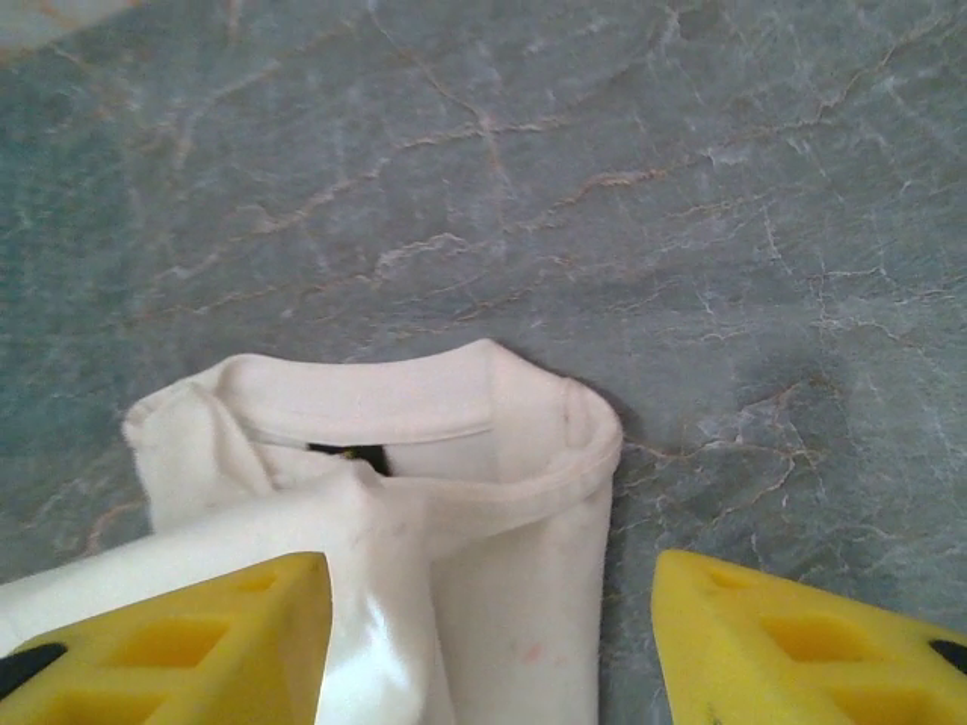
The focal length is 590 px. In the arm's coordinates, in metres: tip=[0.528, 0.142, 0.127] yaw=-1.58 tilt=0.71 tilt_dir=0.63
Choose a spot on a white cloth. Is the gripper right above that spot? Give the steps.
White cloth: at (464, 555)
Spot straight below the gripper: (640, 500)
Gap right in the picture ≈ -0.045 m
Gap up in the picture ≈ -0.014 m
Picture right, in the arm's axes = (cos(yaw), sin(yaw)) = (cos(-1.58), sin(-1.58)) = (-0.009, -1.000)
Picture up, in the arm's axes = (-sin(yaw), cos(yaw)) = (1.000, -0.009)
Move = gap right × picture right + gap up × picture up = -0.045 × (-0.009, -1.000) + (-0.014) × (1.000, -0.009) = (-0.014, 0.045) m
New position = tip + move = (0.528, 0.142) + (-0.014, 0.045) = (0.514, 0.187) m
Length of the move = √((-0.014)² + 0.045²) = 0.047 m
Lined up (within 0.02 m)? 0.047 ≥ 0.02, so no
